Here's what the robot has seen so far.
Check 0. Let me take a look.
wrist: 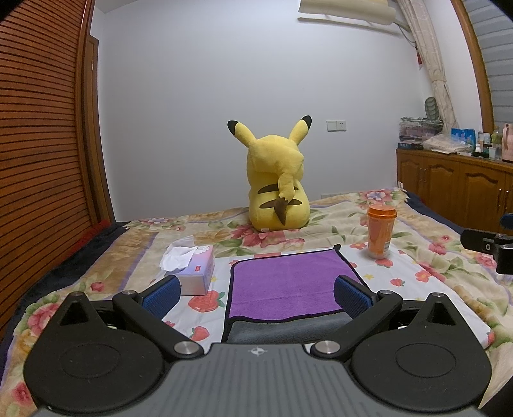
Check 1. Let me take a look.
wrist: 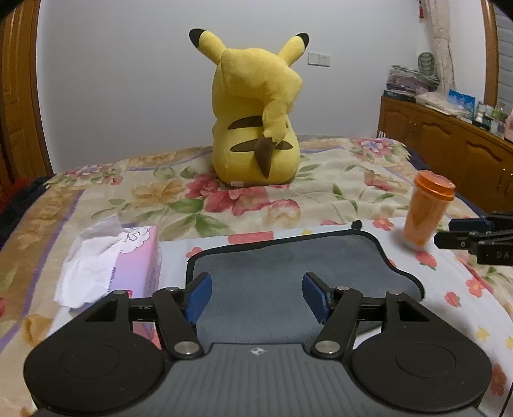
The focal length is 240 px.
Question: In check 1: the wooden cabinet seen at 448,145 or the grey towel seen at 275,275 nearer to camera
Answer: the grey towel

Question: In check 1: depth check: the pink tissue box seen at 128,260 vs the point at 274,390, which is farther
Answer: the pink tissue box seen at 128,260

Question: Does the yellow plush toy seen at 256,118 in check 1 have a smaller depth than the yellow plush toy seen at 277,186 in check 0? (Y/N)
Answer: Y

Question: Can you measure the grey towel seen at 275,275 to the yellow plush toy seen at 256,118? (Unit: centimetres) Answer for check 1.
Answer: about 38.0cm

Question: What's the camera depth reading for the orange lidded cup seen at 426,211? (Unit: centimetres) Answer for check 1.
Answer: about 32.8cm

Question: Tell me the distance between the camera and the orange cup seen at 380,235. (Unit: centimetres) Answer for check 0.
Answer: about 55.4cm

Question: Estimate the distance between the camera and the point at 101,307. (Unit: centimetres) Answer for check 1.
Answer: about 7.8cm

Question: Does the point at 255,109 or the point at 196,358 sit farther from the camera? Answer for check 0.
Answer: the point at 255,109

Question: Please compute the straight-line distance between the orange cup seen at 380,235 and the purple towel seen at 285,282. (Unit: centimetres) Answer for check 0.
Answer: about 27.3cm

